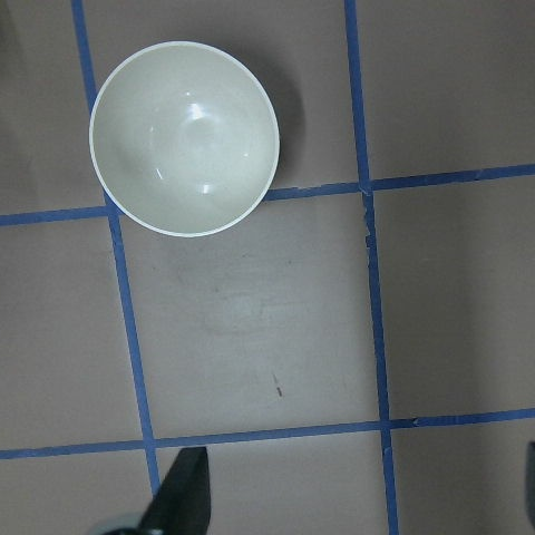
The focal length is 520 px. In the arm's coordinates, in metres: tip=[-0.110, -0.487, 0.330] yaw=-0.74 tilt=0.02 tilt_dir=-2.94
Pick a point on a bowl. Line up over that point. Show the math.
Bowl: at (183, 133)
Going straight down, the gripper lands at: (344, 282)
Gap right in the picture ≈ -0.145 m
Gap up in the picture ≈ 0.142 m
Picture right, in the arm's axes = (cos(yaw), sin(yaw)) = (cos(-0.74), sin(-0.74)) = (0.738, -0.674)
Picture up, in the arm's axes = (-sin(yaw), cos(yaw)) = (0.674, 0.738)
Move = gap right * picture right + gap up * picture up = -0.145 * (0.738, -0.674) + 0.142 * (0.674, 0.738) = (-0.011, 0.203) m
Goal = tip + move = (-0.110, -0.487) + (-0.011, 0.203) = (-0.121, -0.284) m
Length of the move = sqrt((-0.011)^2 + 0.203^2) = 0.203 m
Already lined up (within 0.02 m)? 0.203 >= 0.02, so no
